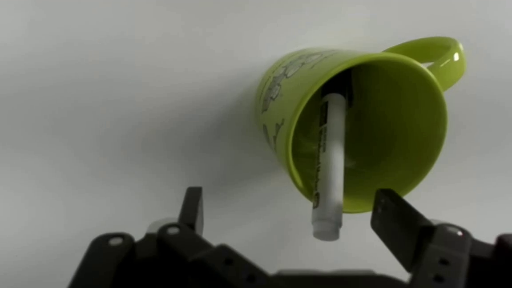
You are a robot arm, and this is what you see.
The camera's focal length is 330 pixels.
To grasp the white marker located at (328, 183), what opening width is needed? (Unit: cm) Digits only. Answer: 1.4
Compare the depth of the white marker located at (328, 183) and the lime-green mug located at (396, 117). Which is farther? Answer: lime-green mug
